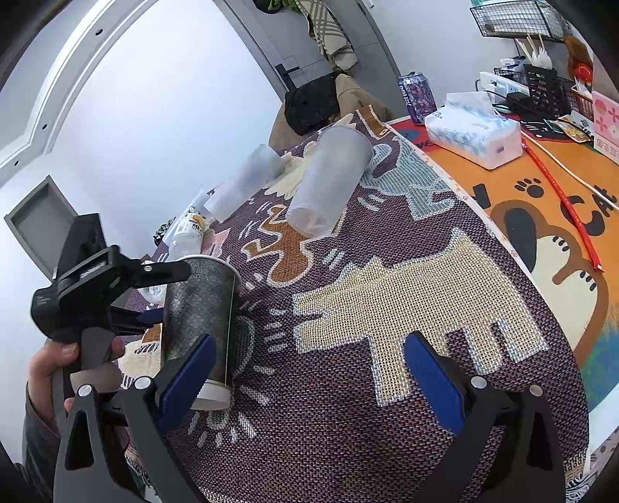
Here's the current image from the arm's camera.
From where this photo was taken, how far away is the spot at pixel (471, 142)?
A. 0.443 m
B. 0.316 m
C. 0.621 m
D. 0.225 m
D. 0.225 m
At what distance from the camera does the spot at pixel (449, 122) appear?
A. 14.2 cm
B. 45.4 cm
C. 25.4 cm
C. 25.4 cm
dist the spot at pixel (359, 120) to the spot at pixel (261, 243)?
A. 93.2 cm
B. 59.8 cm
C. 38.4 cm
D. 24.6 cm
C. 38.4 cm
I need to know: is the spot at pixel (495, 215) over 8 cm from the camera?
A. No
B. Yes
B. Yes
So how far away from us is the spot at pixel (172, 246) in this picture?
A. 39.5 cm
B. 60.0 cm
A. 39.5 cm
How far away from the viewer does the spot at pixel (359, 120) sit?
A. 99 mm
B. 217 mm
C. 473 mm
C. 473 mm
